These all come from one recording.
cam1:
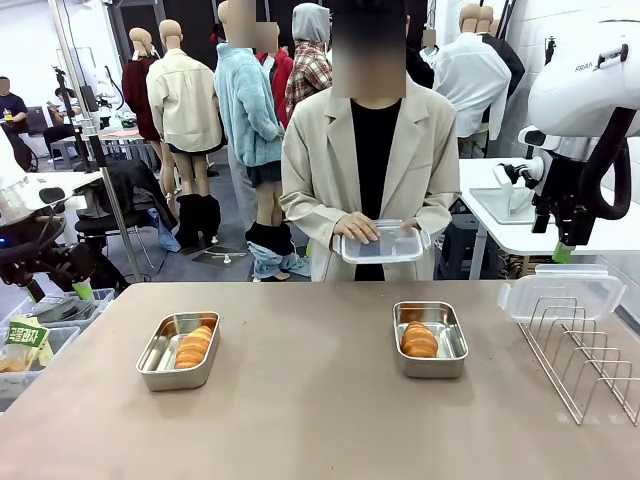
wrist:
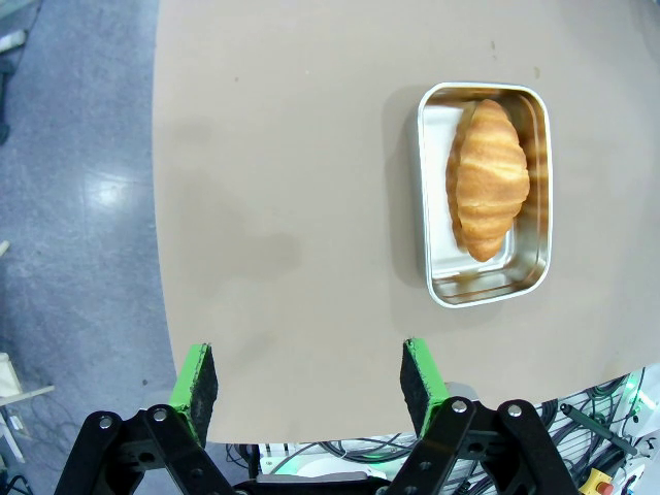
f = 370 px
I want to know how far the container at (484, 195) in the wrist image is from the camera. 11.7 inches.
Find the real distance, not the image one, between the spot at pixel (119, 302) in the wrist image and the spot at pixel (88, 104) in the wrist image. 27.2 inches.
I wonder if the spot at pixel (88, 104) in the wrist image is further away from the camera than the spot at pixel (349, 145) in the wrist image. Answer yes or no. Yes.
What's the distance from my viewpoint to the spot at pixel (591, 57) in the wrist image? 12.5 inches.
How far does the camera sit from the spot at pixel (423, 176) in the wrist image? 11.8 inches.
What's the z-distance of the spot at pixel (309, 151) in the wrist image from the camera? 12.3 inches.
